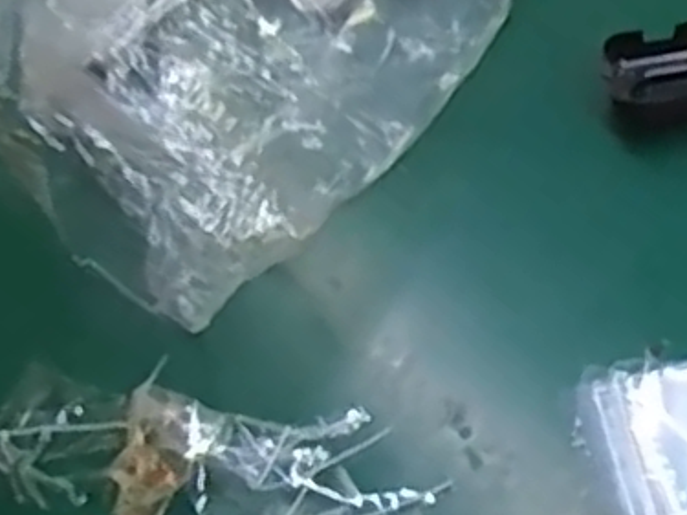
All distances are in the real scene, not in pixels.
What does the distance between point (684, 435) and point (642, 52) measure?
0.667ft

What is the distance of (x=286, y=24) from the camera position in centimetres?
59.1

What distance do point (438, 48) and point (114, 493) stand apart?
0.266m

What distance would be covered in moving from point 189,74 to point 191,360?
0.377 feet

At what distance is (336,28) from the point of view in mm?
573

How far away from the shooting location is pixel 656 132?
1.634 ft

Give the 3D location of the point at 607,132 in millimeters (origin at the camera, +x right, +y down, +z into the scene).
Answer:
(124, -59, 502)

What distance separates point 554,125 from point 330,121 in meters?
0.105

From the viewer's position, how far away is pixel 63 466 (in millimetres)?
447

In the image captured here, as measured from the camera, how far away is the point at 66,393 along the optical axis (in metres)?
0.476

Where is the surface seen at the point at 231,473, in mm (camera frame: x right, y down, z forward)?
(-39, 79, 412)

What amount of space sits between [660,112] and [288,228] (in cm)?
18.7

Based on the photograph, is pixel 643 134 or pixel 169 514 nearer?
pixel 169 514

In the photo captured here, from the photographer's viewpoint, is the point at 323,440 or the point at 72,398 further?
the point at 72,398

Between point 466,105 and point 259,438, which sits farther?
point 466,105

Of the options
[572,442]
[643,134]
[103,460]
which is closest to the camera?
[572,442]

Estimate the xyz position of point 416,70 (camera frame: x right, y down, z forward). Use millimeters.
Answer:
(37, -94, 550)

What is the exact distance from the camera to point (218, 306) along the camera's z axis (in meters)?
0.463

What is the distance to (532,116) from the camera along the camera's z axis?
1.674 feet

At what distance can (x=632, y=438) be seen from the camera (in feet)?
1.307

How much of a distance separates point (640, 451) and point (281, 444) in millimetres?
135

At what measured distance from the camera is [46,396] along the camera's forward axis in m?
0.472

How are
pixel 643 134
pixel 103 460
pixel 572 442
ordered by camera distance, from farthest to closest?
1. pixel 643 134
2. pixel 103 460
3. pixel 572 442
